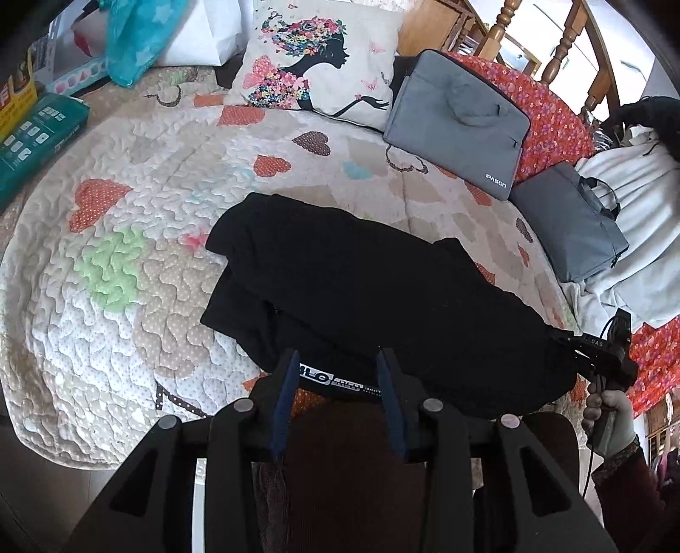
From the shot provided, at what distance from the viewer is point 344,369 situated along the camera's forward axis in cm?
21.8

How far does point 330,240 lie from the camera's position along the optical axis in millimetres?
257

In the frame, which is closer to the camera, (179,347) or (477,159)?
(179,347)

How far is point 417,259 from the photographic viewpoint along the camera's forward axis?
28.6cm

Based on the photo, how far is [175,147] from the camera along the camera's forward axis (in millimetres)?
299

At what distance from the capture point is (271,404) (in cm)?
7.9

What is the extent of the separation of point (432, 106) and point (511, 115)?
9.47 inches

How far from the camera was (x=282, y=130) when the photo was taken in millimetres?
417

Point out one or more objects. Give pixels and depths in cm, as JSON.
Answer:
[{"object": "black pants", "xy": [382, 298], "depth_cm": 24.9}, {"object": "quilt", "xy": [127, 264], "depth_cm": 19.1}, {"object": "printed waistband", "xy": [335, 380], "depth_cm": 21.7}]

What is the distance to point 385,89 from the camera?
1.489 ft

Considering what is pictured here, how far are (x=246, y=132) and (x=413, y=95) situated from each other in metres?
0.370

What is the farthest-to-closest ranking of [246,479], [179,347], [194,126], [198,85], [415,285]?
[198,85], [194,126], [415,285], [179,347], [246,479]

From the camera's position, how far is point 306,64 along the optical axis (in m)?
0.388

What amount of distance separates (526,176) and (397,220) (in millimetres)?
623

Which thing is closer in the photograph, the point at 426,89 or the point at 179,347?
the point at 179,347

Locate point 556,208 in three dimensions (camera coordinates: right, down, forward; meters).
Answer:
(0.608, -0.217, 0.520)

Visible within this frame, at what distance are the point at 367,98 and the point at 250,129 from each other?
0.844 ft

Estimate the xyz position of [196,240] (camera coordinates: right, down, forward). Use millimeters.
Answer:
(-145, -47, 237)
